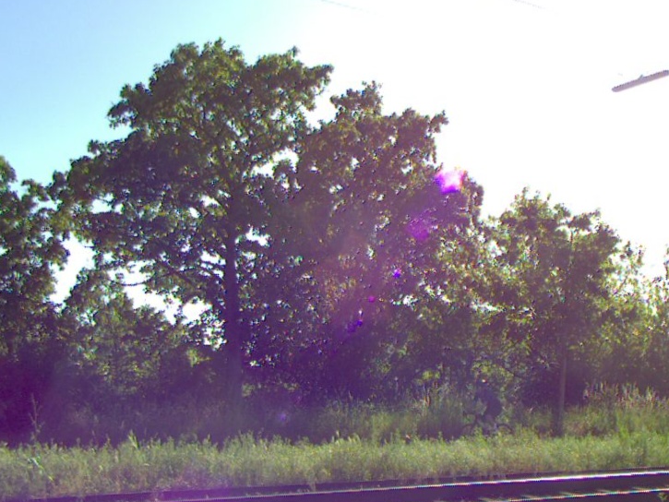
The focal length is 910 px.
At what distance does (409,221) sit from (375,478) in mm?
14892

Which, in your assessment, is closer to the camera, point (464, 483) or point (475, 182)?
point (464, 483)

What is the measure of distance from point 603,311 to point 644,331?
14950 millimetres

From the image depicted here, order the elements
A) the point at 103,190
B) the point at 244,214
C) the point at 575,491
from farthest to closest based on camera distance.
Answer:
the point at 103,190
the point at 244,214
the point at 575,491

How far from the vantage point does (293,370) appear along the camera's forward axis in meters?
33.1

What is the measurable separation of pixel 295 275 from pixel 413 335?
14.3 ft

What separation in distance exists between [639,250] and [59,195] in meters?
23.2

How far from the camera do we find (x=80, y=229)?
92.5ft

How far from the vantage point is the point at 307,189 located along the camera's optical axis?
86.0 feet

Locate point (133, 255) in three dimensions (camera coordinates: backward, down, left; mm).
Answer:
(-26768, 145, 5919)

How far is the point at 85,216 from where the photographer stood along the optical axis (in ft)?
84.1

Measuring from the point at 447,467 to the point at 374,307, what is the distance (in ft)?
55.8

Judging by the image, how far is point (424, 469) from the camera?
38.0ft

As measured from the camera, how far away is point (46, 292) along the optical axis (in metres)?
26.2

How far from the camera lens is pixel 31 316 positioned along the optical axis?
24.4 m

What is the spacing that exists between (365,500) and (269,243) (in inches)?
581

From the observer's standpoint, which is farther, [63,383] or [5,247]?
[5,247]

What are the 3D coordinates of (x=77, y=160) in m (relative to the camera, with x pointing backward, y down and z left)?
(-23.29, -2.17, 6.49)

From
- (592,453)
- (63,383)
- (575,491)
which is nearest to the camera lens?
(575,491)

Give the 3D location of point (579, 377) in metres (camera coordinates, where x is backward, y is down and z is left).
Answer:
(-32.92, 4.44, -8.90)

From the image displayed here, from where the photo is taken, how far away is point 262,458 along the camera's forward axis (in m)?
10.8

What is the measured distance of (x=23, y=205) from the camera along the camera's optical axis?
25.4 meters

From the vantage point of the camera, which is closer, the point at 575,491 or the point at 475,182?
the point at 575,491
